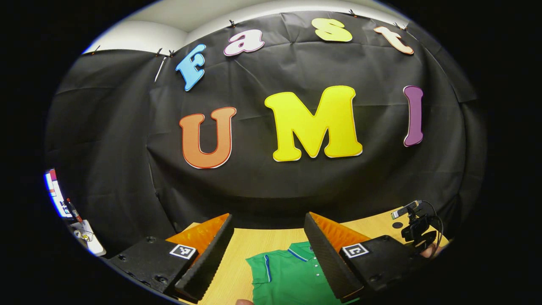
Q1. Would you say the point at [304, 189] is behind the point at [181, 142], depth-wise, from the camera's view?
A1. No

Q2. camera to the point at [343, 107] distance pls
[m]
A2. Depth: 0.393 metres.

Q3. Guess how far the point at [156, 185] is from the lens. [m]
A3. It's 0.531 metres away.

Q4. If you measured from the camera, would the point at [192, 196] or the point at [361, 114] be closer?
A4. The point at [361, 114] is closest.

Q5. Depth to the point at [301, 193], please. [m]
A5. Close to 0.464 metres.

